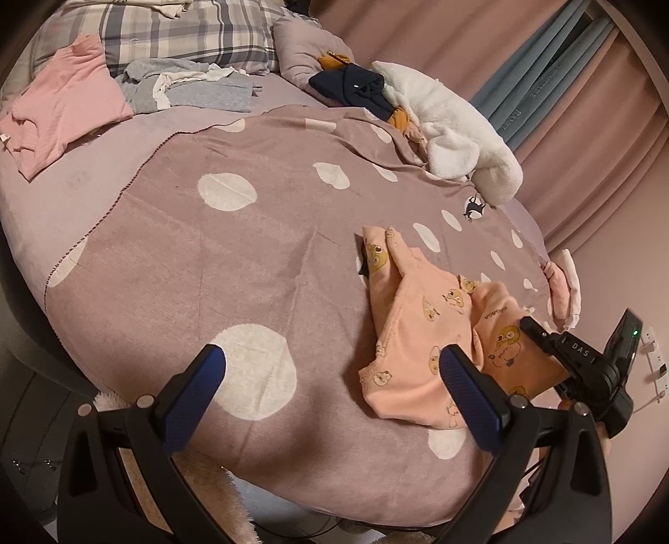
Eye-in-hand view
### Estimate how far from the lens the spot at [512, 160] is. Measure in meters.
0.566 meters.

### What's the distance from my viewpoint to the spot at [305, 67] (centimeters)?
60.2 centimeters.

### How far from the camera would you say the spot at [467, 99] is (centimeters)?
104.0 centimeters.

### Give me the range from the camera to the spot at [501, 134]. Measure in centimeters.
105.3 centimeters.

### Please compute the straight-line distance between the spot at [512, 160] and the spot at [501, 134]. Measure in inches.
30.4 inches.

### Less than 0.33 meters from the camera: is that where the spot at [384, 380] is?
Yes.

